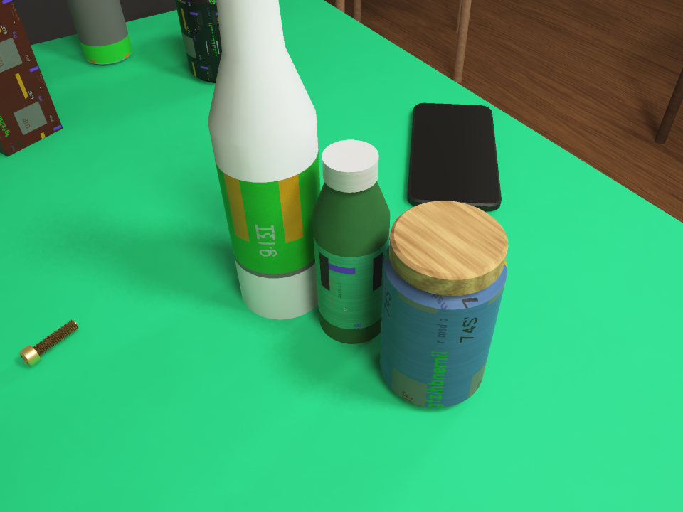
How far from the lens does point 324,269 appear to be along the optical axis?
0.357 metres

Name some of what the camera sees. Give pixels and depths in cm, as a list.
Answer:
- phone [454,156]: 53.2 cm
- jar [440,301]: 29.4 cm

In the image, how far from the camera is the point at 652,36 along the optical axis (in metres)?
2.182

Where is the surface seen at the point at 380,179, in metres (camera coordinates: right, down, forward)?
(0.034, -0.066, 0.523)

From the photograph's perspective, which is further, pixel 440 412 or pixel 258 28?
pixel 440 412

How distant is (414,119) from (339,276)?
0.895 feet

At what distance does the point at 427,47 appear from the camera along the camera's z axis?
2159 mm

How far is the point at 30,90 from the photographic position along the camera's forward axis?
0.552 metres

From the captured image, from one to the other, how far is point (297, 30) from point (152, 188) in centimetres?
33.2

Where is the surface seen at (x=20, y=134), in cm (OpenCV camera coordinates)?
(-29.5, -11.2, 56.1)

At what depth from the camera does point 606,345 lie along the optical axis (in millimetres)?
390

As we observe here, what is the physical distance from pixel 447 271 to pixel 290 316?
156 millimetres

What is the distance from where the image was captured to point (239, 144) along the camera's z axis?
1.041ft

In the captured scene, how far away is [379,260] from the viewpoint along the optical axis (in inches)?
13.87

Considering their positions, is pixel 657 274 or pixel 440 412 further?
pixel 657 274

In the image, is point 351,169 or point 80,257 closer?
point 351,169

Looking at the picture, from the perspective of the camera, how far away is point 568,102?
1866mm

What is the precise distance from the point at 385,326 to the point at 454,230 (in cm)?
6.8
